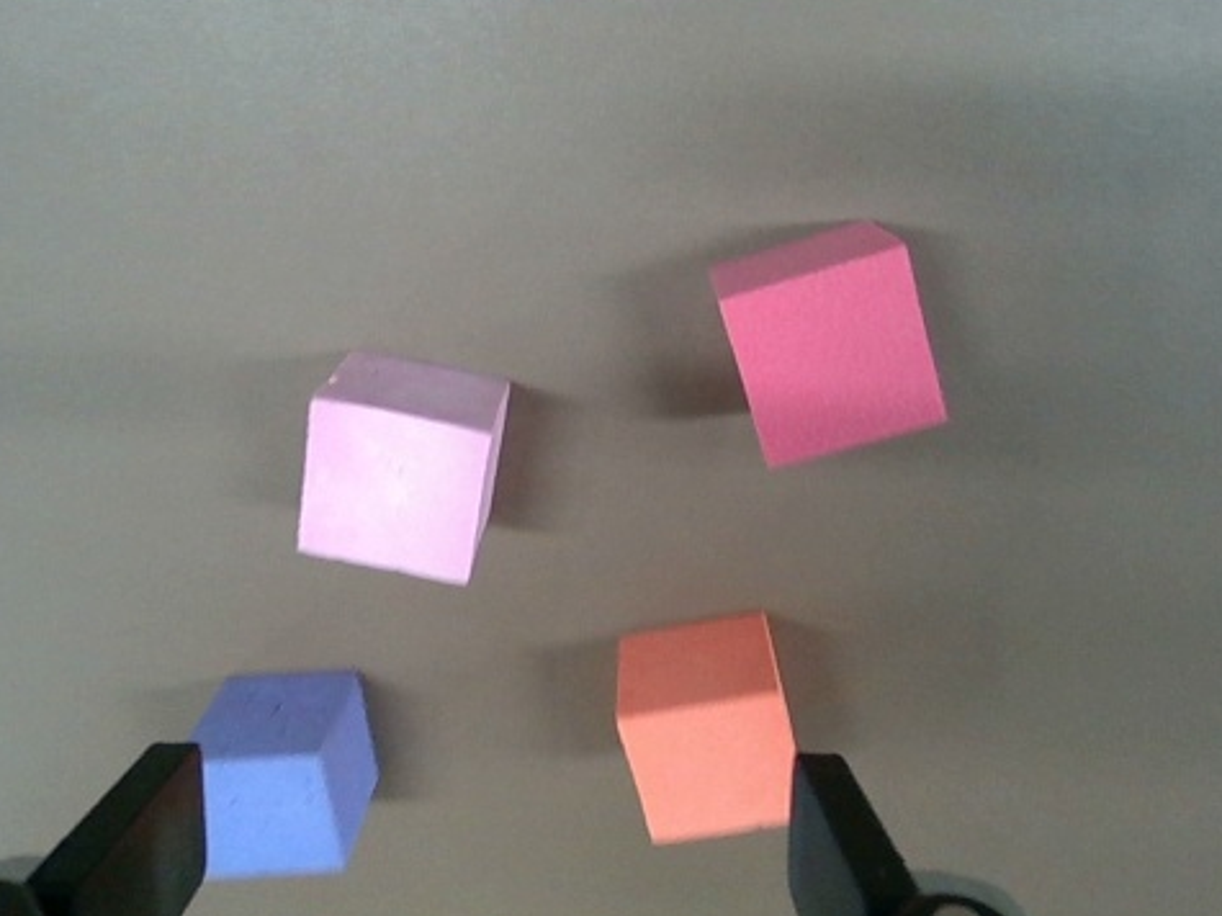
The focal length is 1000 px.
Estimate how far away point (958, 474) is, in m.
0.39
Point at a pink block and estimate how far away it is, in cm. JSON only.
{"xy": [824, 322], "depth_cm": 31.2}
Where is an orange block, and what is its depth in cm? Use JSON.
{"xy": [703, 724], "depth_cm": 36.9}
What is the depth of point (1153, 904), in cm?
45.4
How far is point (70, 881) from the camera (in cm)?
11.5
